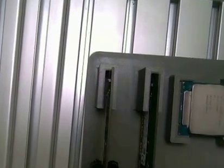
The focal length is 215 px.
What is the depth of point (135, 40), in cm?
19.6
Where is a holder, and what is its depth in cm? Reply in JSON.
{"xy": [130, 76], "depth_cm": 18.9}
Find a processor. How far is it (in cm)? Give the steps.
Location: (211, 109)
Endpoints: (208, 135), (211, 84)
Size in pixels = sqrt((211 - 208)^2 + (135 - 84)^2) = 51 px
Real size: about 4.3 cm
Depth = focal length * real size / size in pixels = 215 * 4.3 / 51 = 18.1 cm
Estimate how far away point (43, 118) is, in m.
0.197
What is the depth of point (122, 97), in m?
0.189
